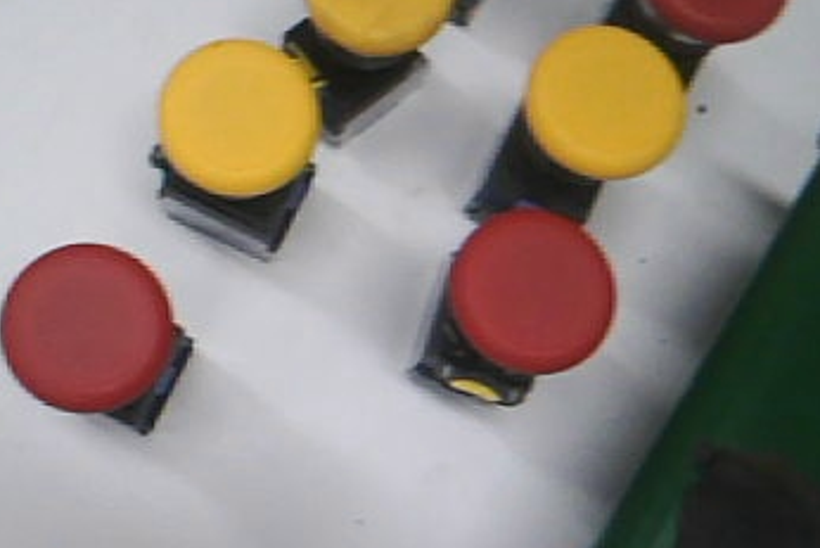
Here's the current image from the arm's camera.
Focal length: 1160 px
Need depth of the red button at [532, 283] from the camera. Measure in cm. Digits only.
26.3

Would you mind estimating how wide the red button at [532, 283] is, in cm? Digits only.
3.8

